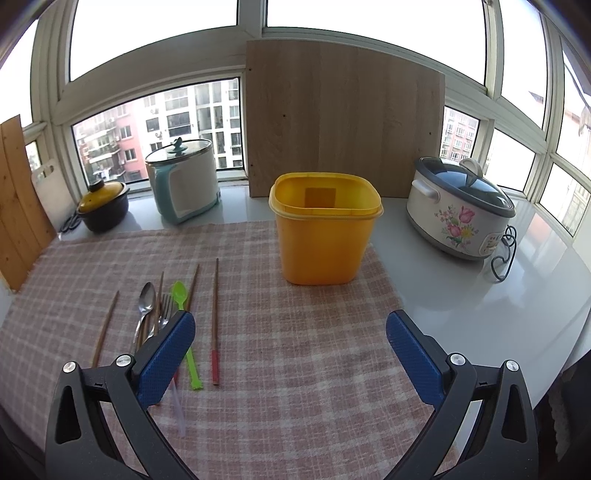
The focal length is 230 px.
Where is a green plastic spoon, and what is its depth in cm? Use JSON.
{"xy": [179, 292], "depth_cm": 31.7}
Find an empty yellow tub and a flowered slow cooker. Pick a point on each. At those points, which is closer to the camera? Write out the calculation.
Empty yellow tub: at (325, 236), depth ≈ 27.7 cm
Flowered slow cooker: at (460, 209), depth ≈ 33.1 cm
Compare the depths: 27.7 < 33.1
Answer: empty yellow tub
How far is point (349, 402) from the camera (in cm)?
20.9
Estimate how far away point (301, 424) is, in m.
0.191
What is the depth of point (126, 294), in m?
0.313
